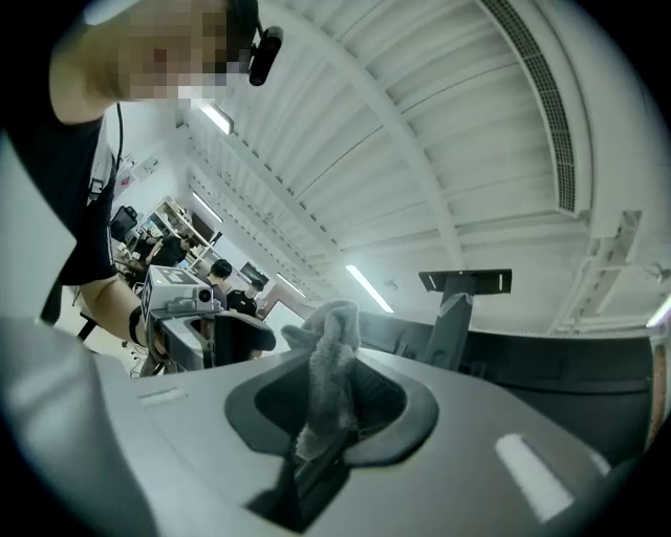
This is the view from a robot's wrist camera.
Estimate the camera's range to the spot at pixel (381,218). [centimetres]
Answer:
Maybe 171.8 cm.
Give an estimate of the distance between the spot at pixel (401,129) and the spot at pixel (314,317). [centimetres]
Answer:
Around 131.9 cm, point to point.
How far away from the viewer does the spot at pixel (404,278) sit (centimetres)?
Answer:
It's 231.0 cm away.
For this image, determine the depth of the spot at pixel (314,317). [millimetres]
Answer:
113 mm from the camera.
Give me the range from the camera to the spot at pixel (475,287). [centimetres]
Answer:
30.5 cm from the camera.
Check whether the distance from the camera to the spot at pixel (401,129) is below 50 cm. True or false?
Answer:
False
